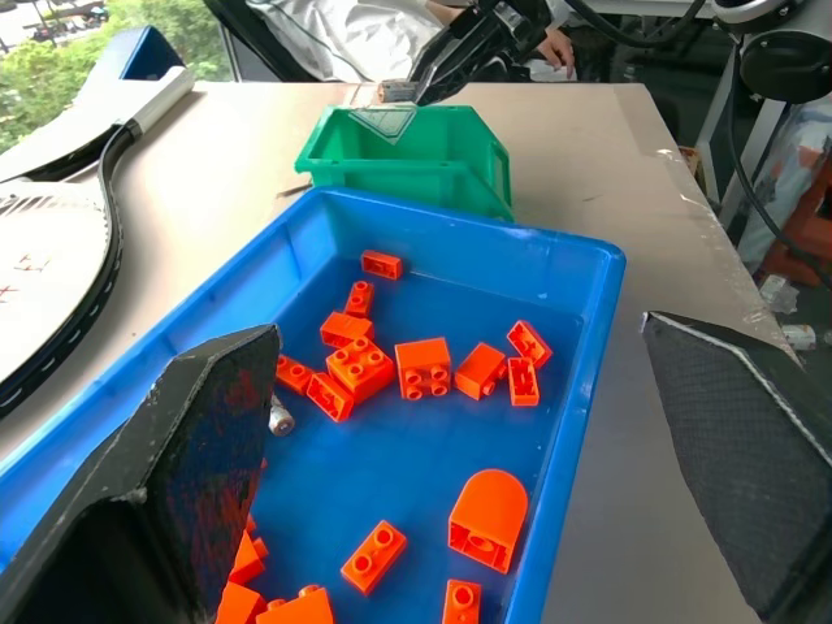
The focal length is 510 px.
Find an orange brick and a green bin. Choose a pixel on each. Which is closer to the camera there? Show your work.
Orange brick: at (373, 558), depth ≈ 22.5 cm
Green bin: at (351, 146), depth ≈ 44.6 cm
Compare the depths: 22.5 < 44.6
Closer to the camera: orange brick
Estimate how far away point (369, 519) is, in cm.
24.7
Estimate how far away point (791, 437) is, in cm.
6.0
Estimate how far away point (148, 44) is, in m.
0.912
